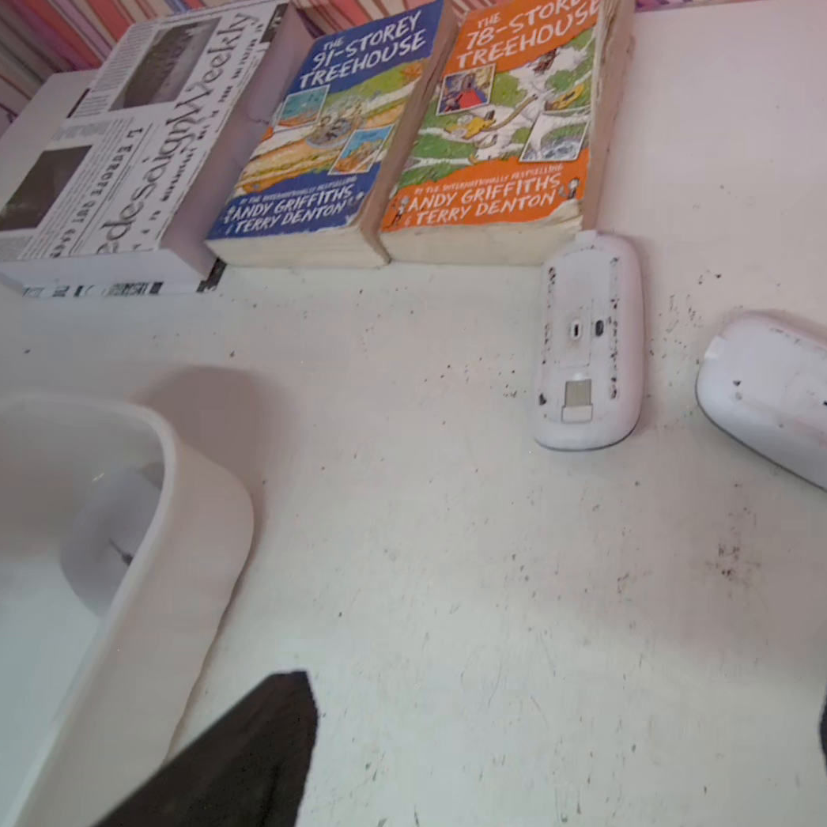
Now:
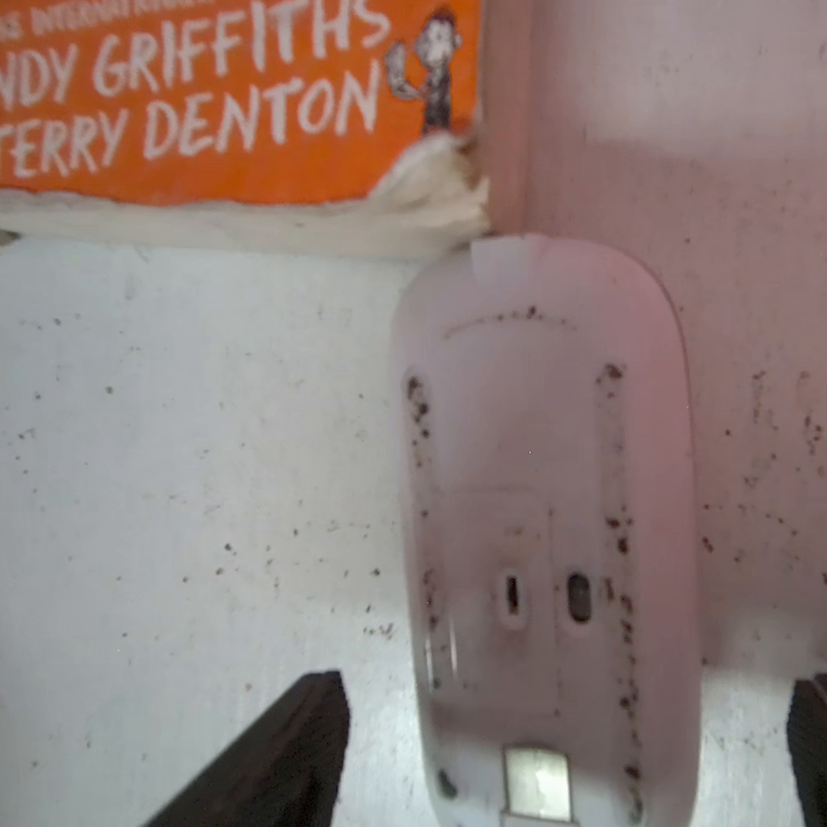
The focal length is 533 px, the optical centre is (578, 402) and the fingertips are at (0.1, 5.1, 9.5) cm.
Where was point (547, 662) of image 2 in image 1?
[586, 348]
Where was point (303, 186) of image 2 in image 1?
[526, 216]
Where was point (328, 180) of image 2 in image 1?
[535, 214]
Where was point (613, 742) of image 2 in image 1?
[607, 371]
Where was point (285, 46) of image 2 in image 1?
[526, 188]
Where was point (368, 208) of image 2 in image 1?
[546, 220]
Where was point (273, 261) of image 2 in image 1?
[491, 267]
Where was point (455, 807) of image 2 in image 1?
[544, 407]
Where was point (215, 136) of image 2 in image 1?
[500, 209]
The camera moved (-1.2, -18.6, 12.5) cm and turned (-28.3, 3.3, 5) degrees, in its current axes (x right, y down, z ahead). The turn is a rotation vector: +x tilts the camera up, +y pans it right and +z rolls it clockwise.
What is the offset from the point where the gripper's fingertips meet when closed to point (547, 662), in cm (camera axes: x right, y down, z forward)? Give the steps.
Match in image 1: (586, 348)
Lens distortion: small
Corrected for the turn = (586, 348) rotated by (28.3, -3.3, -5) degrees = (534, 42)
Disparity in y = 42 - 662 = -620 px
Pixels from centre = 42 - 402 = -360 px
Depth = (focal length * move down - pixels from centre * move ahead) / disparity = (533 * (-18.6) - (-360) * 12.5) / (-620) = (-9913.8 - (-4500)) / (-620) = -5413.8 / (-620) = 8.7 cm
Right of the camera: about -0.5 cm
Down from the camera: about 4.0 cm
From the fingertips = (right, down, depth) - fingertips = (-0.5, 4.0, 8.7) - (0.1, 5.1, 9.5) = (-0.6, -1.1, -0.8) cm
Between the fingers? maybe
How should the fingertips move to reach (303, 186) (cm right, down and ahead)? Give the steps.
Match in image 1: (526, 216)
Lens distortion: small, but non-square pixels can throw off triangulation
Estimated depth: about 8.6 cm
Right of the camera: about -4.4 cm
Down from the camera: about -3.2 cm
From the fingertips = (right, down, depth) - fingertips = (-4.4, -3.2, 8.6) - (0.1, 5.1, 9.5) = (-4.5, -8.3, -0.9) cm
Between the fingers? no
